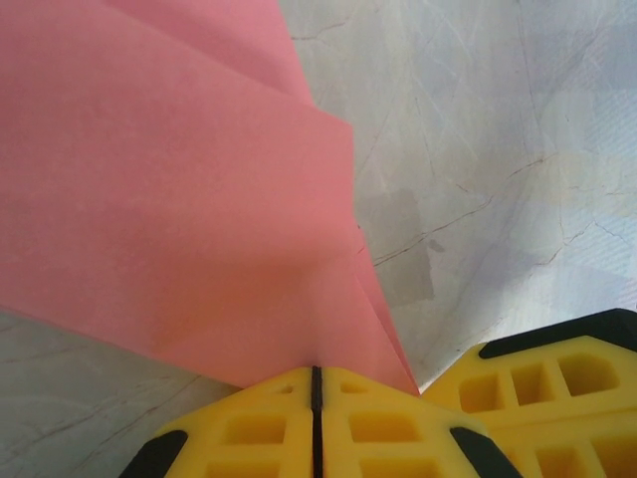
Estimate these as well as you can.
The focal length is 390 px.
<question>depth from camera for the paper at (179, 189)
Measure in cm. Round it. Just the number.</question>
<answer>6</answer>
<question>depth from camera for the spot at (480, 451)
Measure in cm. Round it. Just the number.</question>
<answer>6</answer>
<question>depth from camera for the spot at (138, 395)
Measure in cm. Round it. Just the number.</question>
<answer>7</answer>
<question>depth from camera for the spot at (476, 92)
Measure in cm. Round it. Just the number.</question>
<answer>11</answer>
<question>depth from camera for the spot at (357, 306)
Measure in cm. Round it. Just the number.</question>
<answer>9</answer>
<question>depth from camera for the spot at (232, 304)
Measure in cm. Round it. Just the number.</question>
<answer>7</answer>
